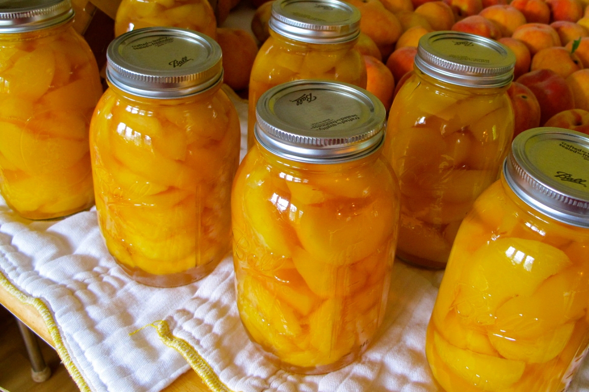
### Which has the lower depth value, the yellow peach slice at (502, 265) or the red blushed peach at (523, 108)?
yellow peach slice

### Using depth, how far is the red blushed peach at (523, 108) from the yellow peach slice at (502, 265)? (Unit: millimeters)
251

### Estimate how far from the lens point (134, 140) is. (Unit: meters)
0.491

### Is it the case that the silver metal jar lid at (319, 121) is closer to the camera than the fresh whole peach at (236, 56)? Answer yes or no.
Yes

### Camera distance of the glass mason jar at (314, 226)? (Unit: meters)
0.442

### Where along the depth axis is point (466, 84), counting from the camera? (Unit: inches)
19.6

